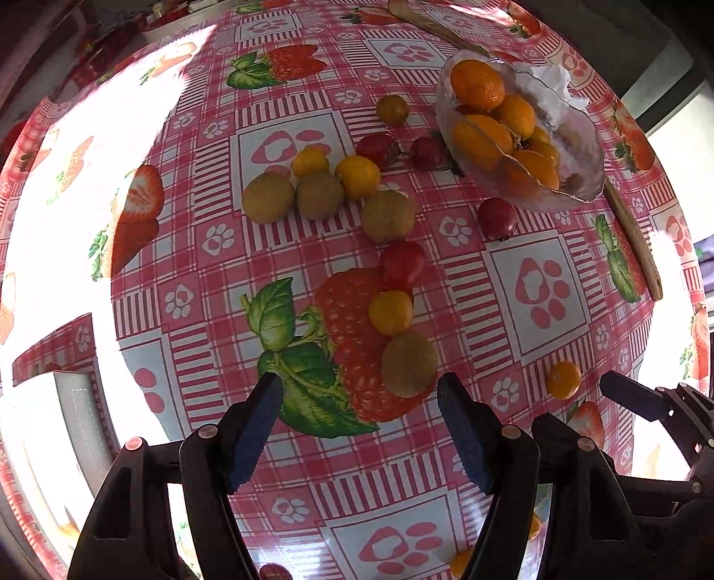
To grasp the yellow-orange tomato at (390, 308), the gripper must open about 19mm.
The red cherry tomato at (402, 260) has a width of 19mm.
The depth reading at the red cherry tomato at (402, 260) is 121mm.
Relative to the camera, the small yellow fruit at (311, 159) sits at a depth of 127mm.
